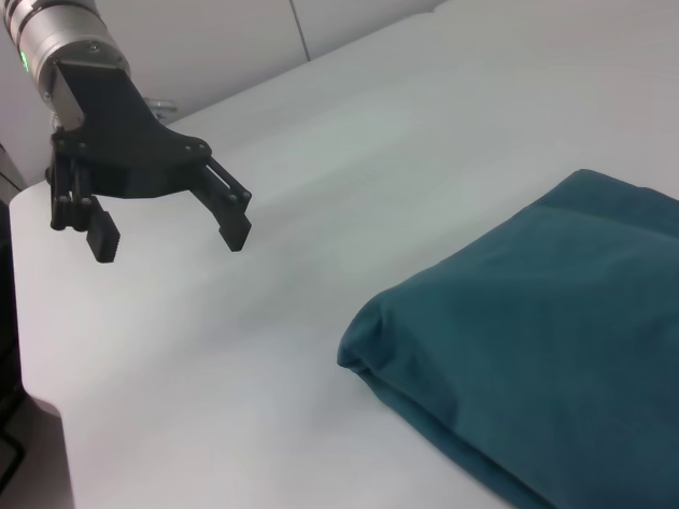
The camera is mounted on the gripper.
The photo places point (248, 293) at a depth of 499mm.
Depth comparison of point (340, 449) and point (146, 65): the farther is point (146, 65).
The distance separating point (248, 293) and point (146, 65) is roughly 435mm.
Measured in 3D, the distance from point (25, 191) to point (288, 423) is 569mm.
Between point (288, 423) and point (452, 123), the one more in the foreground is point (288, 423).
Going straight from point (452, 123) to point (340, 449) covers 365mm.
From the viewpoint of this photo, point (25, 191) is 796mm away.
The depth of point (128, 479) is 383mm.
